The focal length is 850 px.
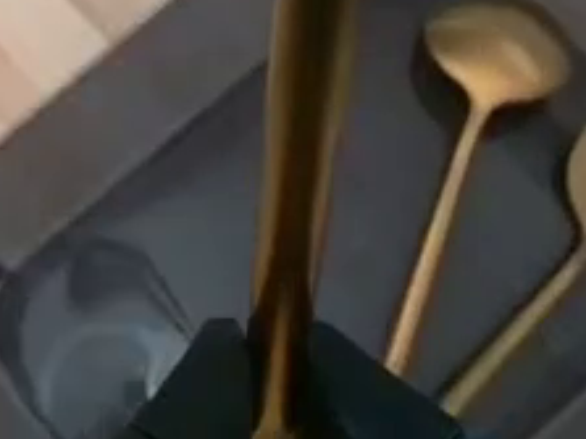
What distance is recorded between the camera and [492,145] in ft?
0.764

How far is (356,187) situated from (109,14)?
8.6 cm

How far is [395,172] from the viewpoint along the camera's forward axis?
23.2 cm

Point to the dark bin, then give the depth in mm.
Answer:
(132,230), 226 mm

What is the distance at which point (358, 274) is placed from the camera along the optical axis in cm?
22.6

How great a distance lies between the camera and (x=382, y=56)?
238 mm

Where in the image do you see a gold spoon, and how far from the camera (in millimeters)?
(314, 46), 81 millimeters

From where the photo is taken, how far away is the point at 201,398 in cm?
8.1

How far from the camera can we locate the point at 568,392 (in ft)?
0.722

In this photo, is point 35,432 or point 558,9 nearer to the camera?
point 35,432

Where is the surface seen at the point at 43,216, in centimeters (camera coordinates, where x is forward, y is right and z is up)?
(22.6, -6.8, 0.1)

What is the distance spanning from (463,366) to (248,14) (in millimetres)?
112

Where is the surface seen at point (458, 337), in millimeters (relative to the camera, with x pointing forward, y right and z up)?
(223, 41, -30)

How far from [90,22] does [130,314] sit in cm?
8.5

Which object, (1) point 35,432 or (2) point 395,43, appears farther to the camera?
(2) point 395,43

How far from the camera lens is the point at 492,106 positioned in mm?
220

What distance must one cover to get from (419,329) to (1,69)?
136 millimetres

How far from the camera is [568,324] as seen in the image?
0.224 m
